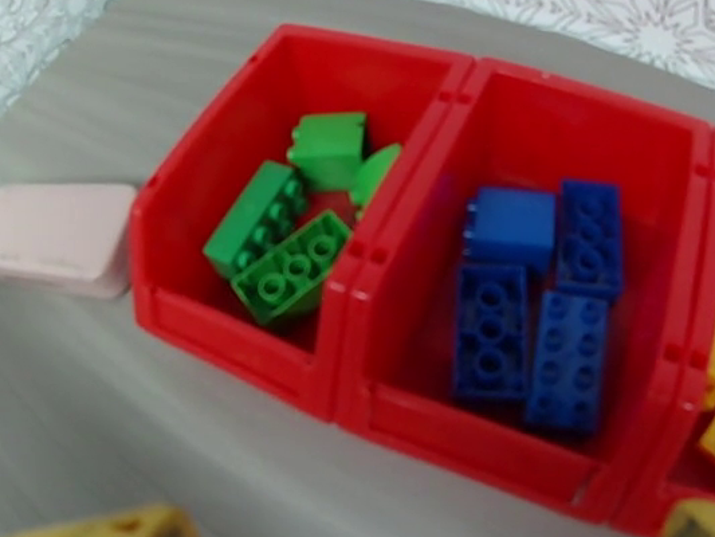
If the arm carries something sideways from the small blue brick at x=494, y=294 to the green studded brick at x=330, y=141, which direction does it move across the picture, right or left? left
Taking the top-left corner as the origin, which would have the maximum y pixel coordinate, the small blue brick at x=494, y=294 or the green studded brick at x=330, y=141? the small blue brick
Cutting away the image from the bottom up, is the green studded brick at x=330, y=141 gone before the small blue brick at x=494, y=294? no
If this photo were flipped horizontally, left to right, would the small blue brick at x=494, y=294 be on the left or right side of the green studded brick at x=330, y=141? left
